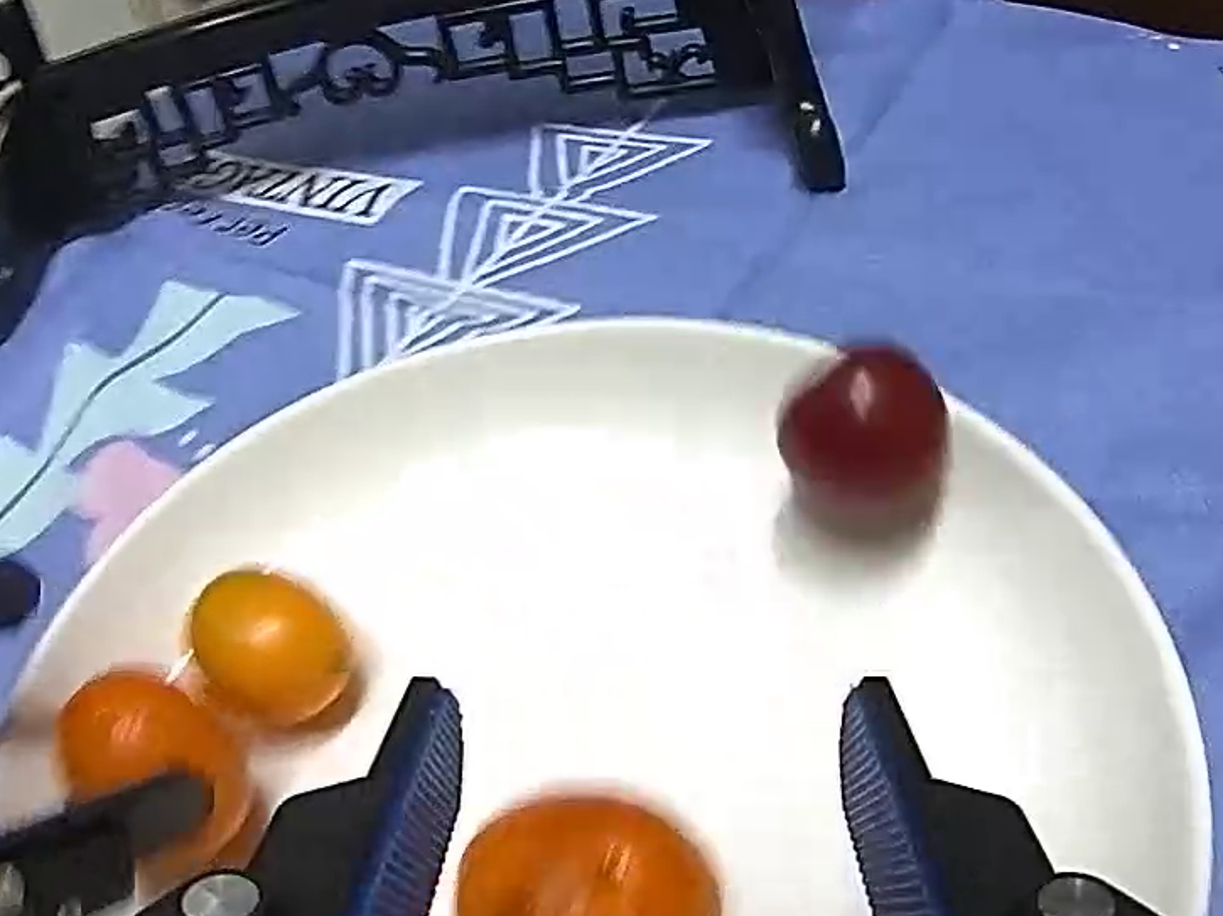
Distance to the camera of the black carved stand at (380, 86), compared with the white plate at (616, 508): farther.
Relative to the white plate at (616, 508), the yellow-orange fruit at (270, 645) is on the left in the image.
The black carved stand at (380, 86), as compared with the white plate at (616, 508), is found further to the left in the image.
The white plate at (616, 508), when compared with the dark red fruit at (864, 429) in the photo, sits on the left.
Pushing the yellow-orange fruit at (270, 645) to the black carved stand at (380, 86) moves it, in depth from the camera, farther
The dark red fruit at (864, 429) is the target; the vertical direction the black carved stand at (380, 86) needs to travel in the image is down.
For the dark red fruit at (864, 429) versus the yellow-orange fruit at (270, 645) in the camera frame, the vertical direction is up.
